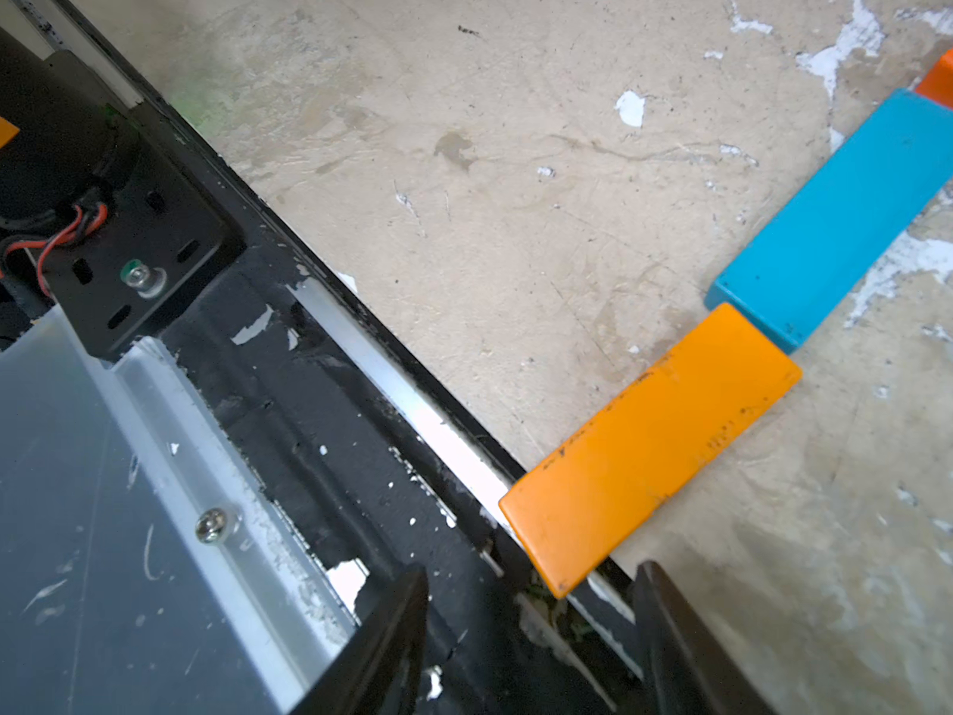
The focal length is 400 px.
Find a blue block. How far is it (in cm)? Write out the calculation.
Position in the image: (815, 249)
Edges: (751, 320), (945, 107)
Span in the image = sqrt((945 - 751)^2 + (320 - 107)^2) = 288 px
Actual span ≈ 9.0 cm
Depth = focal length * actual span / span in the image = 400 * 9.0 / 288 = 12.5 cm
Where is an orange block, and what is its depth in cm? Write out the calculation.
Position in the image: (672, 420)
Edges: (527, 551), (762, 335)
Span in the image = sqrt((762 - 527)^2 + (551 - 335)^2) = 319 px
Actual span ≈ 8.6 cm
Depth = focal length * actual span / span in the image = 400 * 8.6 / 319 = 10.8 cm
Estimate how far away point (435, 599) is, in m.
0.121
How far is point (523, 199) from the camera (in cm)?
15.9
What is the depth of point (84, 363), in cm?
16.5
